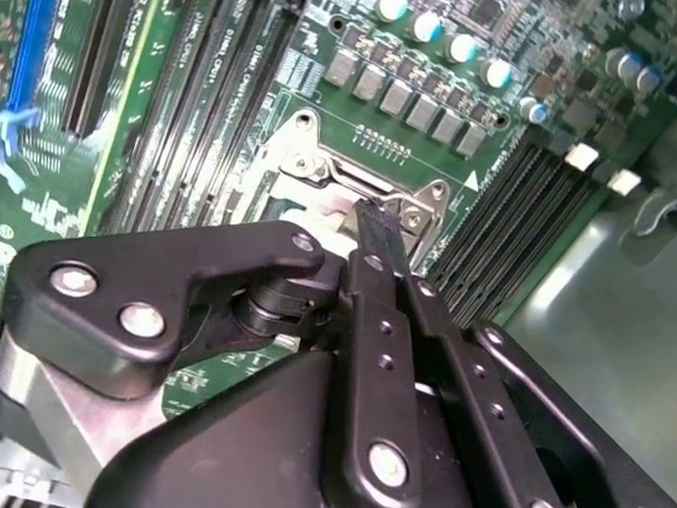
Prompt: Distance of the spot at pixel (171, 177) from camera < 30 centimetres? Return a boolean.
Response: true

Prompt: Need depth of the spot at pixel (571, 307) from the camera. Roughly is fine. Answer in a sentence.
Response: The range from the camera to the spot at pixel (571, 307) is 19 centimetres.

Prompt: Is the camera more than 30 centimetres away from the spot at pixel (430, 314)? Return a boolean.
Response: false

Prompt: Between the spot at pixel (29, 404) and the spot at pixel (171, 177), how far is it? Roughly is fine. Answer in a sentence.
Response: The estimated distance from the spot at pixel (29, 404) to the spot at pixel (171, 177) is 11 centimetres.

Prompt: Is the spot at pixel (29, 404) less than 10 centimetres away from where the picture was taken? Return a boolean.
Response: true

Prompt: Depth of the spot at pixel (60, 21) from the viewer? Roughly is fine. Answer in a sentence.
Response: Measured from the camera, the spot at pixel (60, 21) is 15 centimetres away.

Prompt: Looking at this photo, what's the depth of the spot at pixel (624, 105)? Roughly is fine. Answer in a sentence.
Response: Seen from the camera, the spot at pixel (624, 105) lies at a depth of 17 centimetres.

